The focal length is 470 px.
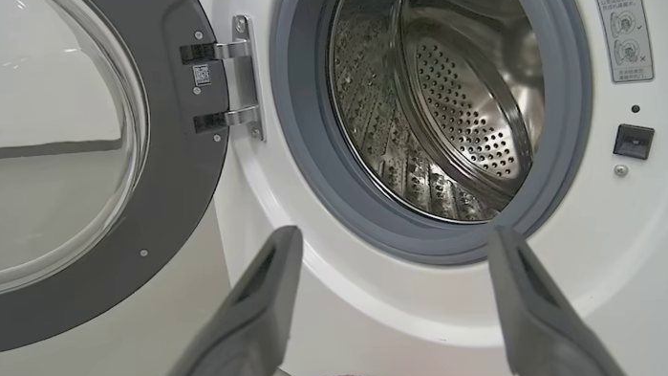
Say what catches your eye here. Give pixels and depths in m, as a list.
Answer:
- drum [456, 98]: 0.728 m

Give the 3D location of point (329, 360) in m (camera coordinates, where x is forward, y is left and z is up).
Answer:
(0.607, 0.005, -0.218)

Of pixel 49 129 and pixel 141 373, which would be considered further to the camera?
pixel 141 373

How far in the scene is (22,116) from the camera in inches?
16.20

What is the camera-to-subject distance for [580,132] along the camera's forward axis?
0.32 meters

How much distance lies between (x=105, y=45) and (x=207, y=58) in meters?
0.10

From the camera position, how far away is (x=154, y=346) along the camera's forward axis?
80.3cm

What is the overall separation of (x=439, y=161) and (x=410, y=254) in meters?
0.31

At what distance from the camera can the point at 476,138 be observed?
73.2 centimetres

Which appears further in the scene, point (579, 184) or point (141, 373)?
point (141, 373)

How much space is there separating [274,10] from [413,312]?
0.34 m

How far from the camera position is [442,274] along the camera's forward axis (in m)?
0.45

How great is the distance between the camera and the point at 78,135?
44.3 cm

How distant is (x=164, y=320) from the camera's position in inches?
33.98

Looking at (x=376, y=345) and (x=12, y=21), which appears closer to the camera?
(x=12, y=21)

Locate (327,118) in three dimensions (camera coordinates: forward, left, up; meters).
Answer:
(0.554, 0.008, 0.082)

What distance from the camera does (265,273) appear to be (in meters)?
0.09

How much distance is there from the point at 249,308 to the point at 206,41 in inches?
18.08
